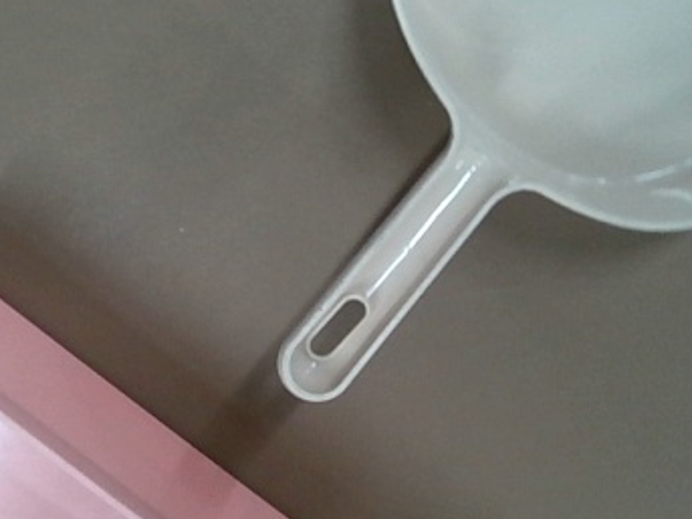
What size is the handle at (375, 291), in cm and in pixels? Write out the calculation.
Real span: about 12.6 cm
Endpoints: (292, 392), (484, 161)
Span in pixels = sqrt((484 - 292)^2 + (392 - 161)^2) = 300 px
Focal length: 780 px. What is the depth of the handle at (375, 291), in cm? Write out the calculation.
Distance from the camera = focal length * real span / span in pixels = 780 * 12.6 / 300 = 32.8 cm
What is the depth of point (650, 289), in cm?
39.3
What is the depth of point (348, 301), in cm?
32.9
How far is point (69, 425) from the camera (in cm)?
34.8
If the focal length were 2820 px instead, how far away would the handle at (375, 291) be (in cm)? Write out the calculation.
Distance from the camera = focal length * real span / span in pixels = 2820 * 12.6 / 300 = 118.4 cm
